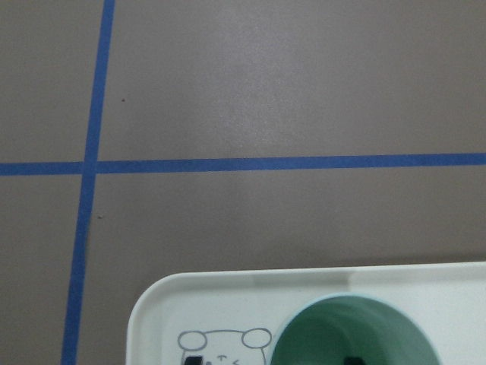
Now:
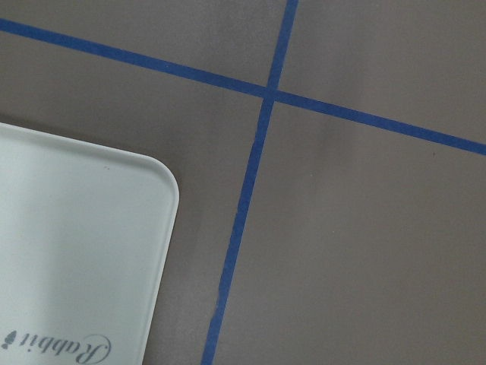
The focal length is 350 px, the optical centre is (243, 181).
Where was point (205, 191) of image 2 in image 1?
out of view
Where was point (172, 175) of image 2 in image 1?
out of view
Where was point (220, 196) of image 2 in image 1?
out of view
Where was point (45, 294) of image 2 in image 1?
out of view
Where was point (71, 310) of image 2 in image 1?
out of view
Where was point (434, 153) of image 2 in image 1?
out of view
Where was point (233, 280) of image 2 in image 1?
out of view
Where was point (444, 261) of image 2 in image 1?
out of view
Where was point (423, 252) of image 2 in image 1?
out of view
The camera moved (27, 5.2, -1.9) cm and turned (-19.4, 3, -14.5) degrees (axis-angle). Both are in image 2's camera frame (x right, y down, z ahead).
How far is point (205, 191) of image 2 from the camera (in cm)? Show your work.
Match in image 1: out of view, so can't triangulate
Depth by eye ≈ 30.9 cm
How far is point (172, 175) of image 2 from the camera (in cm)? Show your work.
Match in image 1: out of view, so can't triangulate
Depth by eye ≈ 30.2 cm
